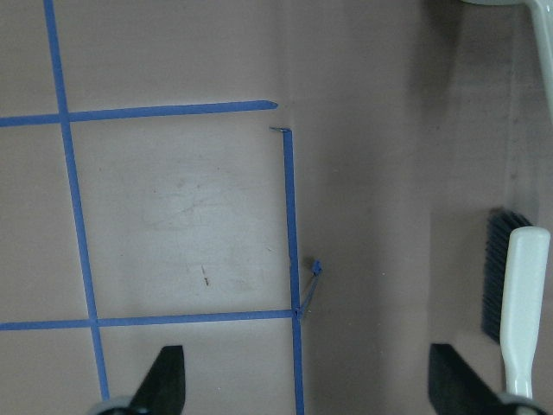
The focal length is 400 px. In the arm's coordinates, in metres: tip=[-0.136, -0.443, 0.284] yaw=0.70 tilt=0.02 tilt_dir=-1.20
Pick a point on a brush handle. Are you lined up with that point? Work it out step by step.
Brush handle: pixel (529, 241)
Where the gripper would land: (293, 224)
Gap right in the picture ≈ 0.230 m
Gap up in the picture ≈ -0.011 m
Picture right, in the arm's axes = (cos(yaw), sin(yaw)) = (cos(0.70), sin(0.70)) = (0.765, 0.644)
Picture up, in the arm's axes = (-sin(yaw), cos(yaw)) = (-0.644, 0.765)
Move = gap right × picture right + gap up × picture up = 0.230 × (0.765, 0.644) + (-0.011) × (-0.644, 0.765) = (0.183, 0.140) m
Target = tip + move = (-0.136, -0.443) + (0.183, 0.140) = (0.047, -0.303) m
Length of the move = √(0.183² + 0.140²) = 0.230 m
Lined up (within 0.02 m)? 0.230 ≥ 0.02, so no
